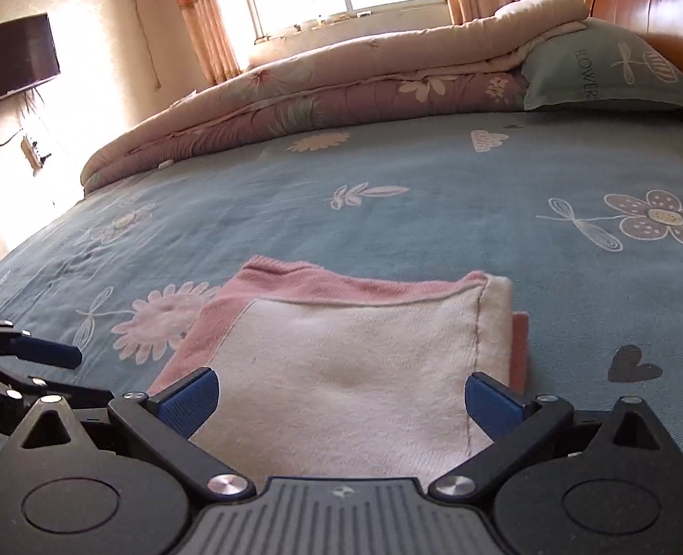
Depth comparison of the surface at (191, 305) and the surface at (462, 150): the farther is the surface at (462, 150).
Depth comparison of the surface at (304, 28) and the surface at (242, 309): the farther is the surface at (304, 28).
Depth comparison of the surface at (29, 129) and the surface at (355, 340): the farther is the surface at (29, 129).
The actual distance between the surface at (462, 150) and the surface at (355, 340) is close to 47.4 centimetres.
By my estimate, the surface at (422, 127) is 76.3 centimetres from the camera.
Straight-line distance, the surface at (242, 309) to the surface at (304, 28): 257.0 centimetres.
